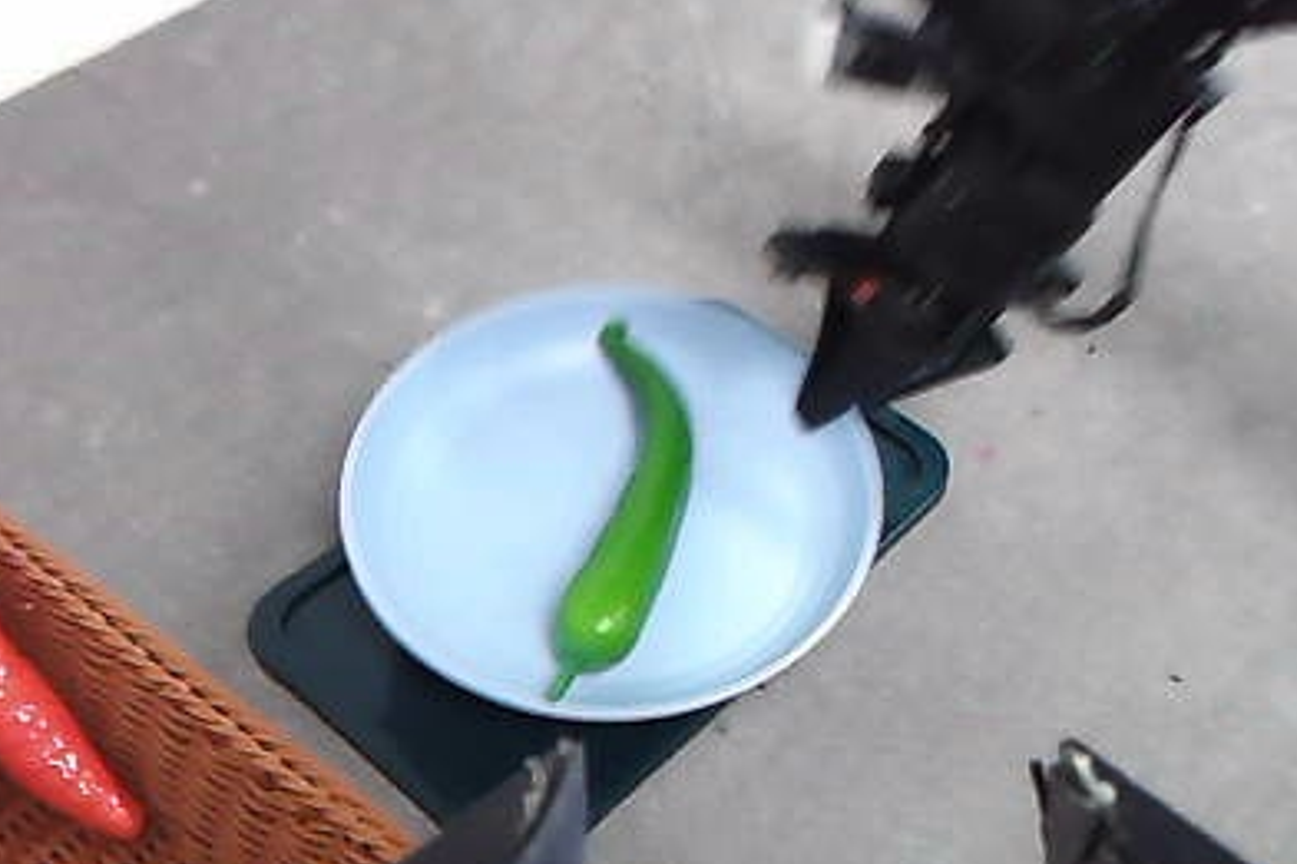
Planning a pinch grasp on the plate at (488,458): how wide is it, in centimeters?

21.7cm

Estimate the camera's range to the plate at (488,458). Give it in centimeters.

64.4cm

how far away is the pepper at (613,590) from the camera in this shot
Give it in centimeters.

58.1cm

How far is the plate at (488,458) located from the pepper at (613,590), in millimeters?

103mm

